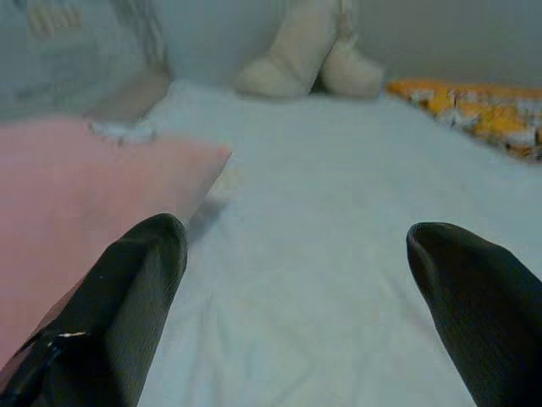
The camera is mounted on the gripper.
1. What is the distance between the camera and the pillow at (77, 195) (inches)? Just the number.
10.2
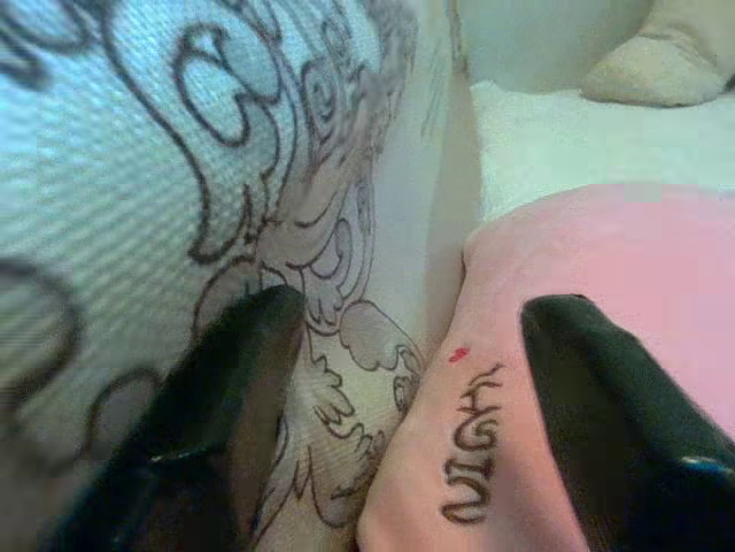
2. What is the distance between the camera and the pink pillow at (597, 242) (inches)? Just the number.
8.5
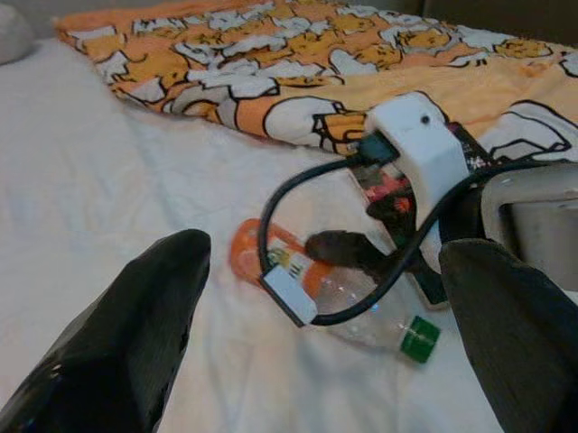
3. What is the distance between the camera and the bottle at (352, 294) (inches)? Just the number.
12.0
